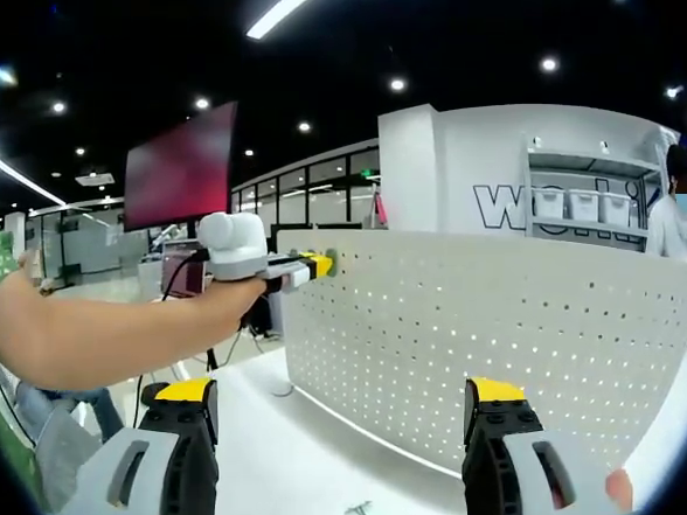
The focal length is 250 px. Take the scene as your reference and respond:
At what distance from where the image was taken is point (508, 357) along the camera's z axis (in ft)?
0.70

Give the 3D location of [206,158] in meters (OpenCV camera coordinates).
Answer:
(-0.397, -0.294, 0.599)

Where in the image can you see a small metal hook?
(362, 514)

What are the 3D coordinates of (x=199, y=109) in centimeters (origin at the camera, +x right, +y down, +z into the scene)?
(-205.5, -216.9, 263.4)

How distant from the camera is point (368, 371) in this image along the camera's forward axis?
1.186ft

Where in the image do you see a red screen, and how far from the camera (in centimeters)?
(182, 166), 62.0 centimeters

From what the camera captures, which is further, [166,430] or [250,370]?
[250,370]

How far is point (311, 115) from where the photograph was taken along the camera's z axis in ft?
11.32

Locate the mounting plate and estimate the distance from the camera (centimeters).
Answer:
(488,329), 23.1 centimeters

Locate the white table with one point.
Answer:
[290, 458]

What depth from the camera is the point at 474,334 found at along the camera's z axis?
24.3 centimetres

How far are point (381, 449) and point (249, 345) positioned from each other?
2.27 meters

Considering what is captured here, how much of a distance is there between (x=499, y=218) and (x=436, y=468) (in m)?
2.53

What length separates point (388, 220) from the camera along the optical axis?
2.80 metres

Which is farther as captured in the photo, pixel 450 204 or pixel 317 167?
pixel 317 167

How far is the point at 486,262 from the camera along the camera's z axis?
23.1 cm

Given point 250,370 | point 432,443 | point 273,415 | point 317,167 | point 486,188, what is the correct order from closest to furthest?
point 432,443 → point 273,415 → point 250,370 → point 486,188 → point 317,167

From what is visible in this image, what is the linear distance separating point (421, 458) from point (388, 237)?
372 mm

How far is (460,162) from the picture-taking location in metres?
2.40

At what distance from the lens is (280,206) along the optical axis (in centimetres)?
526.0

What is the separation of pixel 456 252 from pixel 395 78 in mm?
2537
